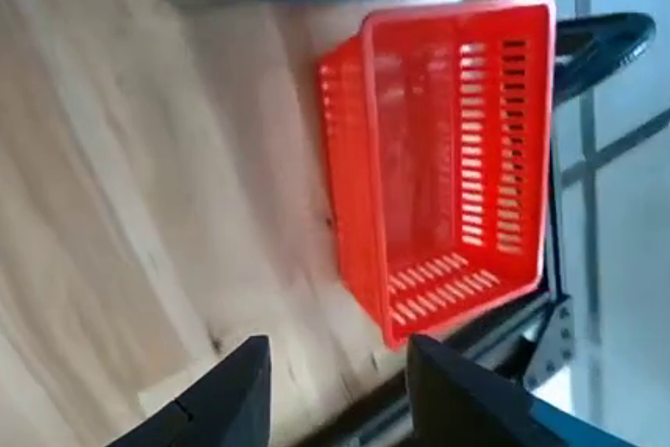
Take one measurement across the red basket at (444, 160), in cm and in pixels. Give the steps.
Real span ≈ 11.8 cm
Edge pixels: (328, 184), (547, 163)
Span in the image = √((547 - 328)² + (184 - 163)²) = 220 px
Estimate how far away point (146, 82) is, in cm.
21.6
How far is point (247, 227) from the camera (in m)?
0.26
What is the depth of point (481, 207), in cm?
30.6
